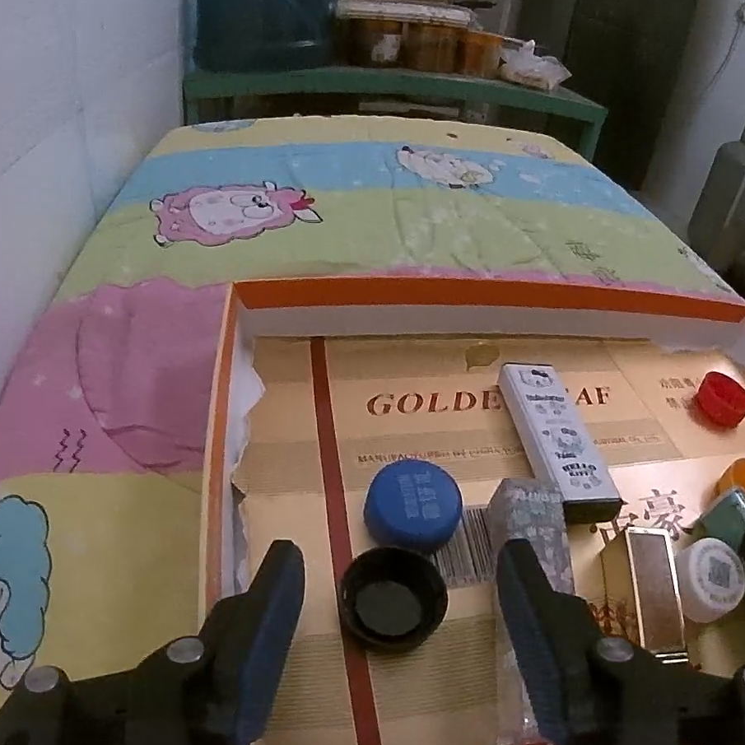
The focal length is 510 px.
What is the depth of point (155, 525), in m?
0.153
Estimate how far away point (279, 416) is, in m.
0.188
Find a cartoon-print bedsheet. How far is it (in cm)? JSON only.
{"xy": [73, 568], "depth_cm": 13.6}
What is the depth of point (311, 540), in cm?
15.1
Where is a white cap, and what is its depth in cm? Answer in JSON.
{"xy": [714, 579], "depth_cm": 14.5}
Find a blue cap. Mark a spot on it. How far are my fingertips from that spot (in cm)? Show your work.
Where the fingertips would meet: at (403, 553), depth ≈ 13.1 cm
Blue cap: at (412, 505), depth ≈ 14.8 cm
Forward = object depth − fingertip depth = 14.8 − 13.1 = 1.7 cm
Right of the fingertips ≈ 0.3 cm
Down from the fingertips ≈ -1.0 cm
Total distance = √(forward² + right² + down²) = √(1.7² + 0.3² + (-1.0)²) = 2.0 cm
